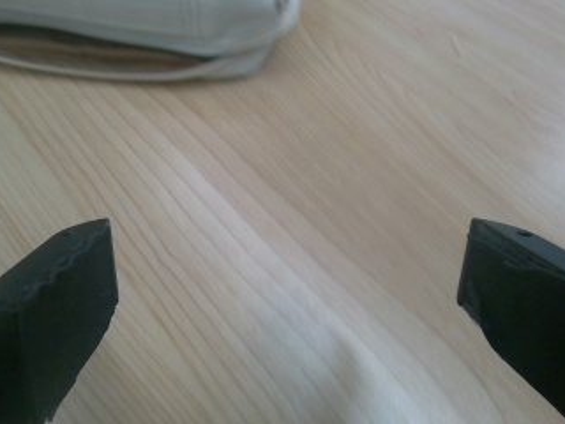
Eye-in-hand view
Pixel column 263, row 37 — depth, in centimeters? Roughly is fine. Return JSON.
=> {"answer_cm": 21}
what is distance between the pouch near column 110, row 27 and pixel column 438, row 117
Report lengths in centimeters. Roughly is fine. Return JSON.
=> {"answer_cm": 18}
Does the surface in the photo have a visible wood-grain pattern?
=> Yes, it does.
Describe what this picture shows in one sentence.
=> Two dark gripper fingers reach in from the sides over a light wood-grain surface, with part of a pale, pouch-like item at the top left.
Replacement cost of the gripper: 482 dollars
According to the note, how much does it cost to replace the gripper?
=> 482 dollars
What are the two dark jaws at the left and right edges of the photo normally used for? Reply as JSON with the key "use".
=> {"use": "gripping and holding objects"}
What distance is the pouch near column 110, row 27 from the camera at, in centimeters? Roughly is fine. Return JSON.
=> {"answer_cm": 20}
